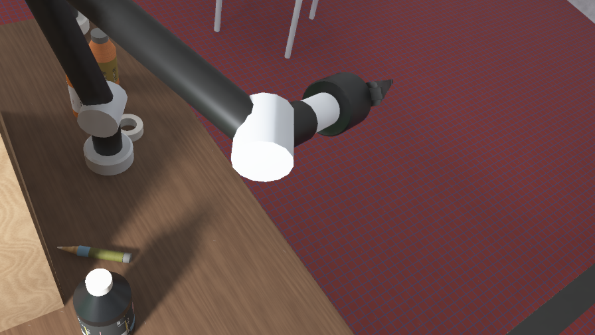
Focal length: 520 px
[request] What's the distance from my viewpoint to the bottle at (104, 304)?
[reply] about 0.637 m
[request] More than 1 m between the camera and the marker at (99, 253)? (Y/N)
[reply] N
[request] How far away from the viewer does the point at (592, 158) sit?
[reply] about 2.512 m
